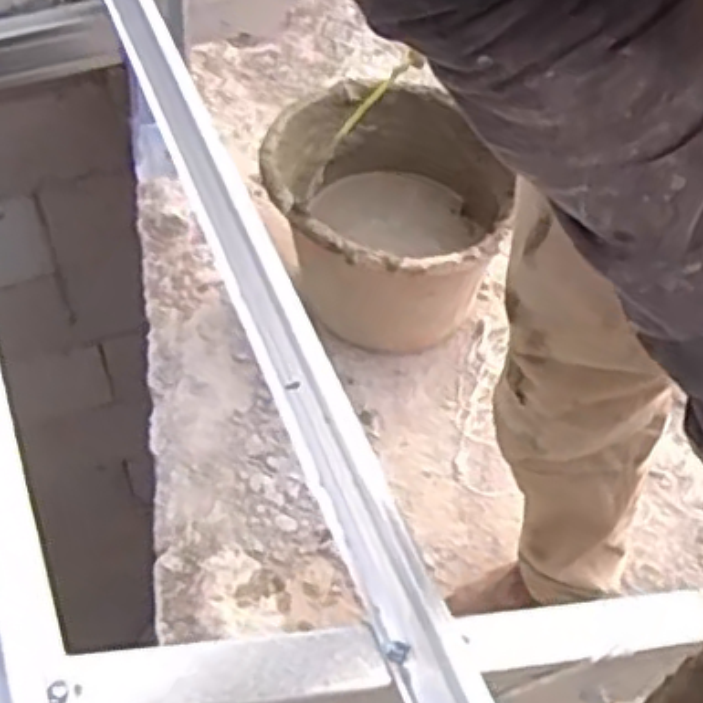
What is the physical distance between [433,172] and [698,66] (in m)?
0.807

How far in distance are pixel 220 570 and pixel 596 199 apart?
653mm

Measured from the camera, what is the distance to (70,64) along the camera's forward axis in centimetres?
120.6

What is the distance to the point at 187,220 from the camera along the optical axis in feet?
3.938

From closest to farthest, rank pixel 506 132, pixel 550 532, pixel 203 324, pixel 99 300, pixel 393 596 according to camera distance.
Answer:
pixel 506 132 < pixel 393 596 < pixel 550 532 < pixel 203 324 < pixel 99 300

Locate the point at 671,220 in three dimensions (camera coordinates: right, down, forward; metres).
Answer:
(0.108, -0.045, 0.347)

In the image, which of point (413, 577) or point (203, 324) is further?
point (203, 324)

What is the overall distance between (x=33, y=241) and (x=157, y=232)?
0.553 meters

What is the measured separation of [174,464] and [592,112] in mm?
719

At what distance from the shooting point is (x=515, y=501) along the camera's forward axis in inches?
40.82

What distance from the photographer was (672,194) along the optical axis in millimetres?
344

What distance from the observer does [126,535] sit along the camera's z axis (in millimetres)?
2540

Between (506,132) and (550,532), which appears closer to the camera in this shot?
(506,132)

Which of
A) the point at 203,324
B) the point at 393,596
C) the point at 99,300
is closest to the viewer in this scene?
the point at 393,596

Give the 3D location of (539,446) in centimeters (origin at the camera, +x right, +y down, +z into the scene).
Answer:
(12.3, 6.0, 69.2)

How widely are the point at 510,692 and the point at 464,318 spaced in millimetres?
575

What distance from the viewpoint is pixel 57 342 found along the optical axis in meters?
1.932

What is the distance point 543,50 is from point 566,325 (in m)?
0.264

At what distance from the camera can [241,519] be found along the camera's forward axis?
968 mm

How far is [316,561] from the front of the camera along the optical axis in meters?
0.962

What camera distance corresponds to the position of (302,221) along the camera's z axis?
3.182 feet

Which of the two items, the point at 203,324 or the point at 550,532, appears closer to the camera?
the point at 550,532

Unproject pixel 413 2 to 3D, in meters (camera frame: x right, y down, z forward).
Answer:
(0.020, -0.113, 0.324)
